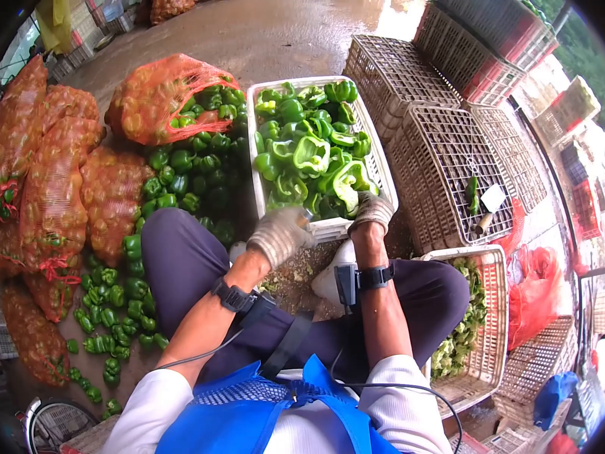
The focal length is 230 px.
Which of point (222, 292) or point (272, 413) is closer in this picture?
point (272, 413)

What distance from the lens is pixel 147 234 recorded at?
0.318m

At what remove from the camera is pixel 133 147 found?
0.731 meters

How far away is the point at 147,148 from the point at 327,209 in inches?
28.00

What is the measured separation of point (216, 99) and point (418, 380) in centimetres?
101.4

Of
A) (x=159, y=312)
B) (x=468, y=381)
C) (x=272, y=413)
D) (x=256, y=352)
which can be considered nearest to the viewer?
(x=272, y=413)

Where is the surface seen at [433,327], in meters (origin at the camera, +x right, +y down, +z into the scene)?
(0.216, 0.162, 0.312)

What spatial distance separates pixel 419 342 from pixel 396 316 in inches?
2.69

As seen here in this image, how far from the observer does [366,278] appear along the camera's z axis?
38.0 cm

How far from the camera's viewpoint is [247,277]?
0.322 m

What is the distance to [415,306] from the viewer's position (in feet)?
1.087

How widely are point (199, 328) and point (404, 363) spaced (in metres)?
0.312

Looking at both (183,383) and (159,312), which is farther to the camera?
(159,312)

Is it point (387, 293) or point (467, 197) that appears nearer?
point (387, 293)

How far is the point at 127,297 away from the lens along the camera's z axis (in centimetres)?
67.0

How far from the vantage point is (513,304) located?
69.8 cm

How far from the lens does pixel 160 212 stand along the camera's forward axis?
1.084 feet

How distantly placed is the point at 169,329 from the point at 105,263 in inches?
24.83

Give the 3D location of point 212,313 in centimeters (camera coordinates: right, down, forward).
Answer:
(-13.2, 12.6, 30.7)

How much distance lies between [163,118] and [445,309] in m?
0.850

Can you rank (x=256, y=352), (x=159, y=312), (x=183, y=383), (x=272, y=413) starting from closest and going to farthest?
(x=272, y=413) < (x=183, y=383) < (x=159, y=312) < (x=256, y=352)

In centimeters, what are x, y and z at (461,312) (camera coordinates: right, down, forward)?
(27.6, 14.5, 31.1)

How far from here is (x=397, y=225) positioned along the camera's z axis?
33.25 inches
